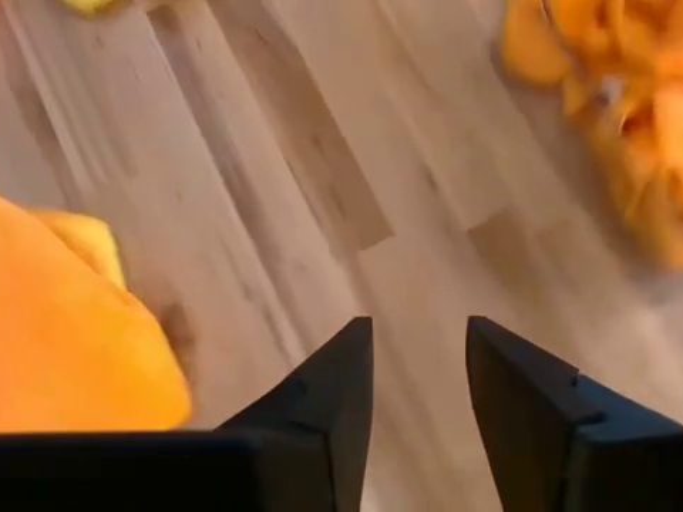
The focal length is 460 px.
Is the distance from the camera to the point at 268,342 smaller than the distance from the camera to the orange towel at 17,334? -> no
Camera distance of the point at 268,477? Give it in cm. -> 3.7 cm
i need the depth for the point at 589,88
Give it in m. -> 0.299 m
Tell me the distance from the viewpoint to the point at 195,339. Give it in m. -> 0.303 m
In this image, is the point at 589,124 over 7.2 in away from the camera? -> yes
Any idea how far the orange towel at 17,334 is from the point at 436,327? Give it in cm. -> 23.5 cm
